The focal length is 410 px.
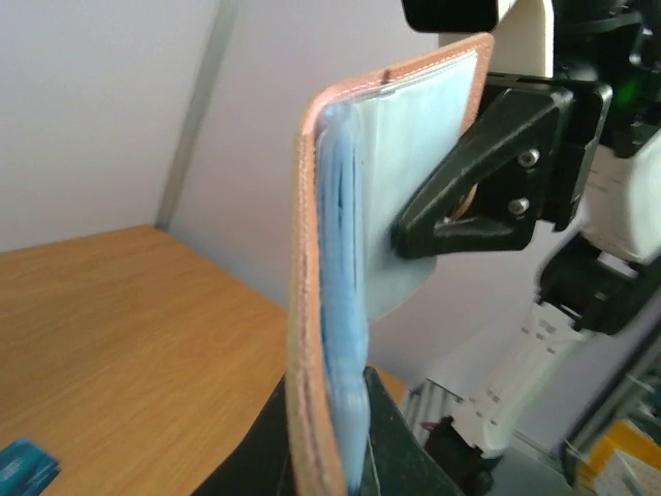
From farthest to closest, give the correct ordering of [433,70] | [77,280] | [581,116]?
[77,280] → [581,116] → [433,70]

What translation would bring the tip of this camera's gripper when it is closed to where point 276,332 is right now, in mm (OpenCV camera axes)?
(-100, 137, 696)

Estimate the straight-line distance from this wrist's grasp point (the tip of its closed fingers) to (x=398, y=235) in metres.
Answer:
0.055

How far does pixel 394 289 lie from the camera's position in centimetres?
14.0

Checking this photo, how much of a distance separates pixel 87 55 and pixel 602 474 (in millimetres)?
1120

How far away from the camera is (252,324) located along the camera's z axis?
78.0 centimetres

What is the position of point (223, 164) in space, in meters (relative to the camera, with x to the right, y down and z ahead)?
(-0.235, -0.181, 0.915)

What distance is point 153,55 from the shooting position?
0.748 meters

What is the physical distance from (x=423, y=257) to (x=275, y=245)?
0.783m

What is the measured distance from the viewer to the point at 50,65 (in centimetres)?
59.9

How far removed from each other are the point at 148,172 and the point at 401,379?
0.715 meters

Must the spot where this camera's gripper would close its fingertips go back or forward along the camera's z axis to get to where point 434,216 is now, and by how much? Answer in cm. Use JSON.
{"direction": "forward", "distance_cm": 3.6}

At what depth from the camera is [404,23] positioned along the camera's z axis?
2.403ft

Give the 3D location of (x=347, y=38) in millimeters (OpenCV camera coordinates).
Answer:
(39, -395, 770)

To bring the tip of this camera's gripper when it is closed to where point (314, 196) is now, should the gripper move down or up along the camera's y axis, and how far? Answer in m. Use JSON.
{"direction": "up", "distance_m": 0.043}

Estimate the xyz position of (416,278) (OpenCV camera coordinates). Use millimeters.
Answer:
(34, 13, 153)

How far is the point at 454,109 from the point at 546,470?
0.848 m

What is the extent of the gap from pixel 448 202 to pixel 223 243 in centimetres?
86.9

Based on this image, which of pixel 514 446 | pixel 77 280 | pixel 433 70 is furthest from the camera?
pixel 514 446

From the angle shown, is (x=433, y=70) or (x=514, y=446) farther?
(x=514, y=446)

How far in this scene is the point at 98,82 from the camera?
678mm

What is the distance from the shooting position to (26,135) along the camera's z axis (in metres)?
0.619

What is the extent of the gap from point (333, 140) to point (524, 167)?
4.13 inches

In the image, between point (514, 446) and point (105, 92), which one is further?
point (514, 446)

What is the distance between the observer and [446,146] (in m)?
0.138

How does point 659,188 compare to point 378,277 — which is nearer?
point 378,277

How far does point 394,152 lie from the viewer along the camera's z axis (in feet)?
0.378
